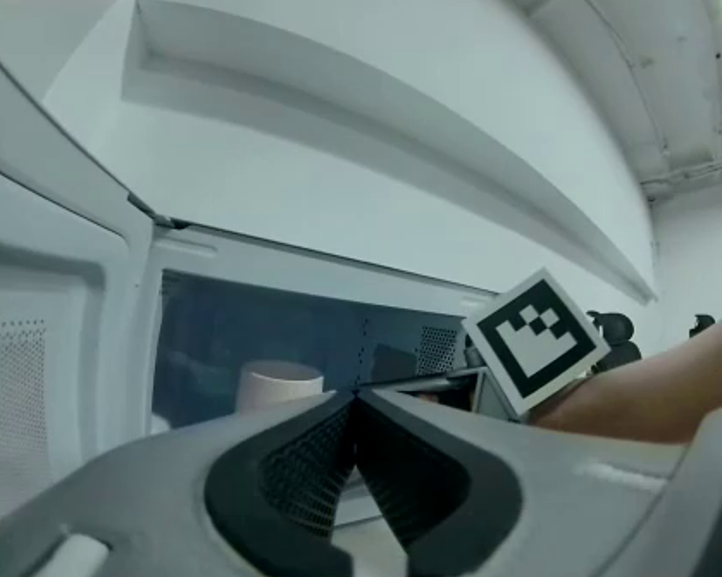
How much farther the point at (136, 105) is than the point at (536, 364) from the camera: 24.3 cm.
How much farther the point at (390, 167) is than the point at (159, 171) from the camera: 23.9 cm.
How much farther the point at (392, 116) is than the point at (373, 50) from the camera: 15.4 cm.
The distance from the camera to the point at (374, 131) is 62.8 cm.
